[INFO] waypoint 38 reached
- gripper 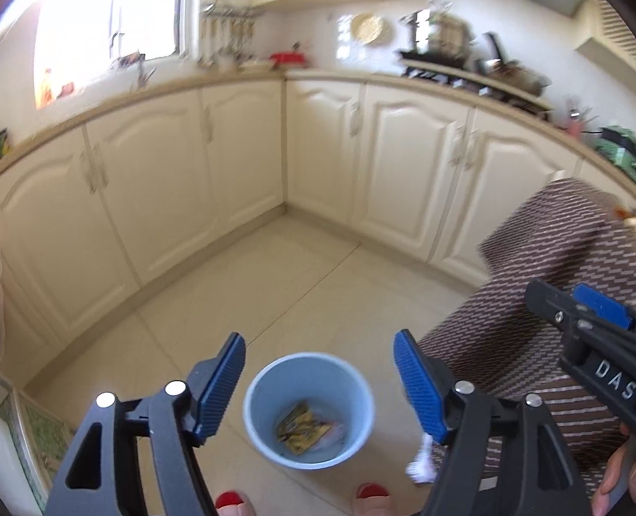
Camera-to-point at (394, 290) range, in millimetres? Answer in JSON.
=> {"value_mm": 1006}
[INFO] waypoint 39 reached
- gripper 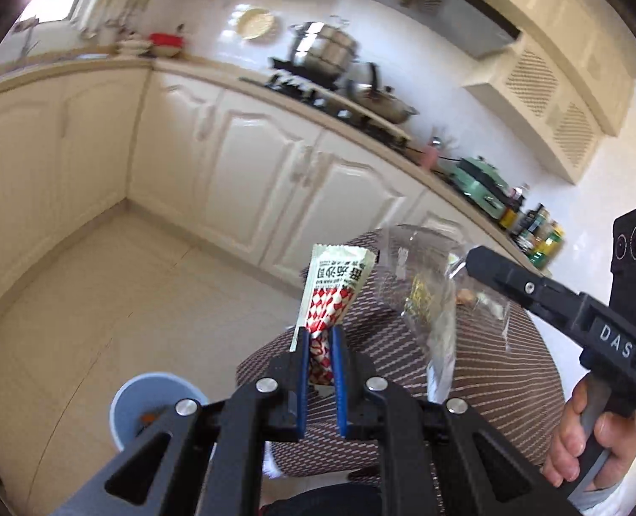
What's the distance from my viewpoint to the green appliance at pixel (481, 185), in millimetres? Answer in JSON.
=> {"value_mm": 910}
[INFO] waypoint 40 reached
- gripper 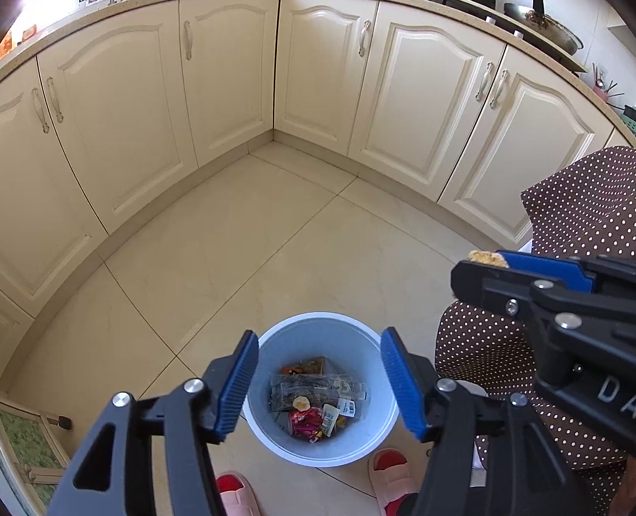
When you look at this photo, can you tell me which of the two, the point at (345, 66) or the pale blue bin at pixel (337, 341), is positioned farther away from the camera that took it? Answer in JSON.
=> {"value": "point at (345, 66)"}
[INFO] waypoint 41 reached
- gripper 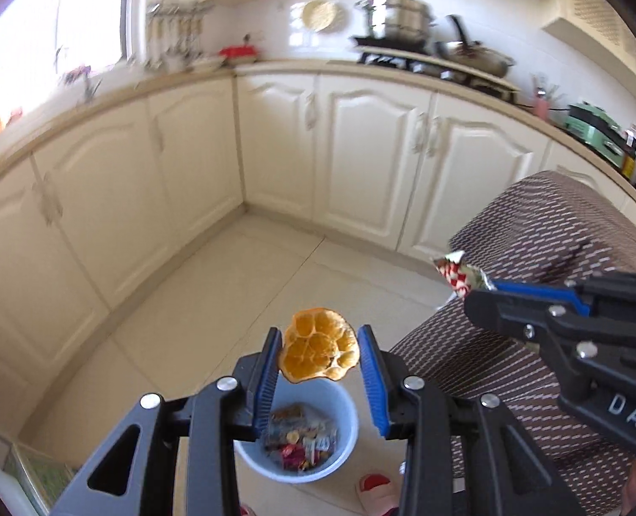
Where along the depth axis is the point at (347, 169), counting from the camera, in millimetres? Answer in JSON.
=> {"value_mm": 939}
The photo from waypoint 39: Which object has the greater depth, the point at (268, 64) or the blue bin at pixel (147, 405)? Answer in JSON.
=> {"value": "point at (268, 64)"}
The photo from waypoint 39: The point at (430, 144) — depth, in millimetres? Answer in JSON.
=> {"value_mm": 1132}
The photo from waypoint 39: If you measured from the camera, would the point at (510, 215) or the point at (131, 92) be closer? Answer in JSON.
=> {"value": "point at (131, 92)"}
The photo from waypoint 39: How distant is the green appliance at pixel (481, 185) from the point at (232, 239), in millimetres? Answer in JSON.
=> {"value_mm": 1094}
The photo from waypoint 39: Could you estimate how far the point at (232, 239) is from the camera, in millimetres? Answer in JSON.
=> {"value_mm": 1088}
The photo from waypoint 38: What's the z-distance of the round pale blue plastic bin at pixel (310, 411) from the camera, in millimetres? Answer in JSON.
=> {"value_mm": 580}
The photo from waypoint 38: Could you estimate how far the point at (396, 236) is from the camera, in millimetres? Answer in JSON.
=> {"value_mm": 1063}
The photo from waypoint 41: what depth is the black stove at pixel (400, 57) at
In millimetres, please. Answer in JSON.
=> {"value_mm": 734}
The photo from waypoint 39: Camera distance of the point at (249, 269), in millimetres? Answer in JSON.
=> {"value_mm": 1166}
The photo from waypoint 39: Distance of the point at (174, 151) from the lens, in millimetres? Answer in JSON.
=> {"value_mm": 898}
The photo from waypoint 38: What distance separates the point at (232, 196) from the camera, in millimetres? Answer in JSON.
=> {"value_mm": 1071}
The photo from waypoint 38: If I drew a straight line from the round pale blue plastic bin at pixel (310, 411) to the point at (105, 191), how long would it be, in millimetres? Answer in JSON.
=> {"value_mm": 895}
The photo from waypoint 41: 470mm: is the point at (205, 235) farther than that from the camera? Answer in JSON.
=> {"value": true}
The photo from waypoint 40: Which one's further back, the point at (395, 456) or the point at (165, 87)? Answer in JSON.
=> {"value": "point at (165, 87)"}
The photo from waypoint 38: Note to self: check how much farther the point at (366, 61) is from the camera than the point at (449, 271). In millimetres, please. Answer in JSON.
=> {"value_mm": 208}
